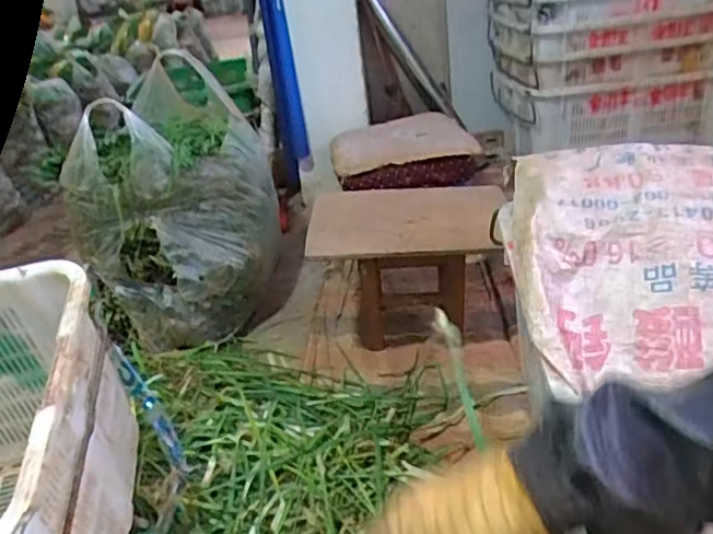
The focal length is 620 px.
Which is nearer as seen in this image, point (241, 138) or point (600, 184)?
point (600, 184)

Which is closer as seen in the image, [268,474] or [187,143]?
[268,474]

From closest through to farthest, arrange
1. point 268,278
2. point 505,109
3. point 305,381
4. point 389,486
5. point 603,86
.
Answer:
point 389,486 < point 305,381 < point 268,278 < point 603,86 < point 505,109

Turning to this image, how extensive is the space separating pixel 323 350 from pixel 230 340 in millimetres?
239

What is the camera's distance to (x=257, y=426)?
43.67 inches

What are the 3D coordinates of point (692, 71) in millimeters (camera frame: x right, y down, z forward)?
(1076, -625, 1974)

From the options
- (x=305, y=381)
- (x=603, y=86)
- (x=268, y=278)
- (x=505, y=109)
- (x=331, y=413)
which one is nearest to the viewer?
(x=331, y=413)

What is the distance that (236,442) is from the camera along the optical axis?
107.9cm

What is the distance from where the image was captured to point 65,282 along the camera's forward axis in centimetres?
90.6

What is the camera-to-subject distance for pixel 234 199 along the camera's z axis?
54.32 inches

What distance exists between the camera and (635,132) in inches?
74.48

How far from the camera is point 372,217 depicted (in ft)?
4.20

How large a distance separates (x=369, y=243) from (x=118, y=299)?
60.7 centimetres

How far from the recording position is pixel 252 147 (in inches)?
59.66

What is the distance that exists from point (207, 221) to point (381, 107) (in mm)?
855

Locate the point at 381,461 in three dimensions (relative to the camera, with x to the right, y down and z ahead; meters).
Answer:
(0.040, 0.312, 0.992)

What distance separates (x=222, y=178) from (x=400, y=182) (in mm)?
483

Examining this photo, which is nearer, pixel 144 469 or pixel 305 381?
pixel 144 469

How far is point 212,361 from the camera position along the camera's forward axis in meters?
1.33

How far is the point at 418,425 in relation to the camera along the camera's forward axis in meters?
1.10

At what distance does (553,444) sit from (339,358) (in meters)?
1.03

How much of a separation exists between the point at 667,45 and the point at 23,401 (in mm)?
1943

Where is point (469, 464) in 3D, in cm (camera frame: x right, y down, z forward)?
(18.9, 32.9, 102.7)
